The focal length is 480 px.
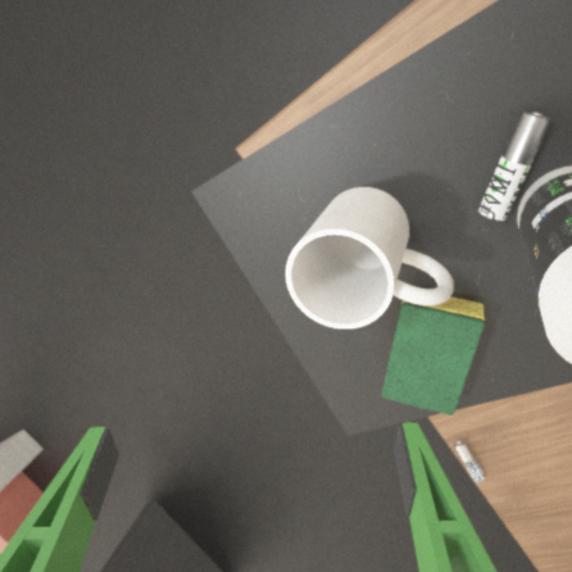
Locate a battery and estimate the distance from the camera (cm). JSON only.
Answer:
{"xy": [514, 164], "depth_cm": 29.3}

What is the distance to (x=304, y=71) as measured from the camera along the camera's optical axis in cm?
116.1

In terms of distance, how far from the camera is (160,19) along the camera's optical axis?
3.996 feet

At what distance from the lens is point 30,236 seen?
5.549 feet

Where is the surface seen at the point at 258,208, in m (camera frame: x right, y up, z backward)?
(-0.021, 0.061, -0.383)

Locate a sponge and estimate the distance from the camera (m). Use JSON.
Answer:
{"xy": [434, 353], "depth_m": 0.356}

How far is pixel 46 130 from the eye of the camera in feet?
4.832

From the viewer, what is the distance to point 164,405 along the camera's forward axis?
6.136 feet

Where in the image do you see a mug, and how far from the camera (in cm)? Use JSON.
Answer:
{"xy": [352, 269], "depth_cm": 36.9}

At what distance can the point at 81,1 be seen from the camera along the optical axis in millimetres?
1264

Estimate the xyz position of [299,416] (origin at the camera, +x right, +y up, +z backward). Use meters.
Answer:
(0.048, -0.456, -1.669)

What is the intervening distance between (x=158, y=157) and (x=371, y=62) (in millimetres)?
1179

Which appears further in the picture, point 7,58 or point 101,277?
point 101,277

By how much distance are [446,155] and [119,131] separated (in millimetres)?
1270

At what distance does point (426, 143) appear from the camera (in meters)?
0.321

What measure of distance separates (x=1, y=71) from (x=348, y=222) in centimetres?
154.5

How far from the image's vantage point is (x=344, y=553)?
76.13 inches

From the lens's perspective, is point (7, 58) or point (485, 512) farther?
point (485, 512)

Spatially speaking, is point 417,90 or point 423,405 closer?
point 417,90

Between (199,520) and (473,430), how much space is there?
2.045 m
